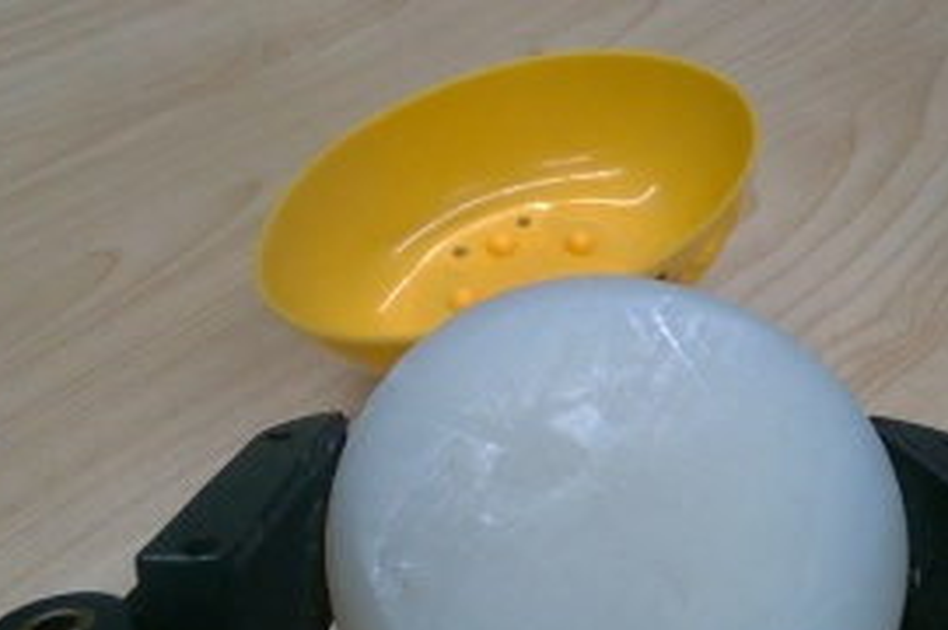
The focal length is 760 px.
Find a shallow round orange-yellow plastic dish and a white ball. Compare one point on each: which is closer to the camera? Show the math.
Shallow round orange-yellow plastic dish: at (557, 166), depth ≈ 20.9 cm
White ball: at (617, 516), depth ≈ 7.6 cm
Depths: 7.6 < 20.9
Closer: white ball
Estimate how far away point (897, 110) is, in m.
0.274
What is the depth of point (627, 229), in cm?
20.6
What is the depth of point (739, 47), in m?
0.291
